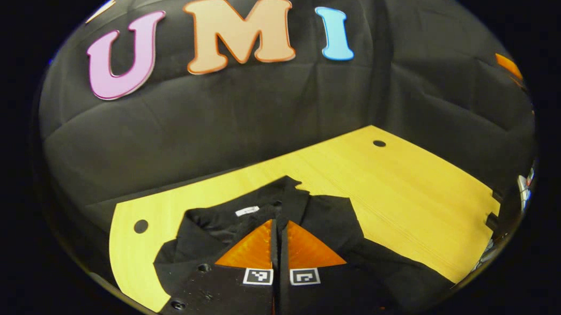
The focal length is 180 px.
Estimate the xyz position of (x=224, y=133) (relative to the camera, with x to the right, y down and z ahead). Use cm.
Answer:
(-16.8, -8.0, 48.9)

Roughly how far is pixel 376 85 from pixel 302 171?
0.595m

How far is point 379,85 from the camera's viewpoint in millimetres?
631

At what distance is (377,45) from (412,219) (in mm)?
765

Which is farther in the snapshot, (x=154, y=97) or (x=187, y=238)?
(x=154, y=97)

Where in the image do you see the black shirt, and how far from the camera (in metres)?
(325, 222), 0.292 metres

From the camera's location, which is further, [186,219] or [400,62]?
[400,62]

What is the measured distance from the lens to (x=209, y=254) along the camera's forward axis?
0.238 m

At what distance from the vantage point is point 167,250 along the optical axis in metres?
0.229

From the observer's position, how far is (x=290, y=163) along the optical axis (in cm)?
50.6

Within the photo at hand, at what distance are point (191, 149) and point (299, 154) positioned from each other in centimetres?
34.4

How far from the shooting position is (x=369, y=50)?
1.709ft

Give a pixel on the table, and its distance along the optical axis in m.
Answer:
(411,190), 0.330 m

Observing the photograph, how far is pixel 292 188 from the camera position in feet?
1.191

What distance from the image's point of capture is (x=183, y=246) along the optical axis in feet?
0.804

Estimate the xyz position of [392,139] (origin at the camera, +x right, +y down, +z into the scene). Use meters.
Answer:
(0.449, -0.078, 0.573)

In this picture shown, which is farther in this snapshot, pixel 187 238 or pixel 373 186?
pixel 373 186

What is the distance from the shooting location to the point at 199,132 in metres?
0.455

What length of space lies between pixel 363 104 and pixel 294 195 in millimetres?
587
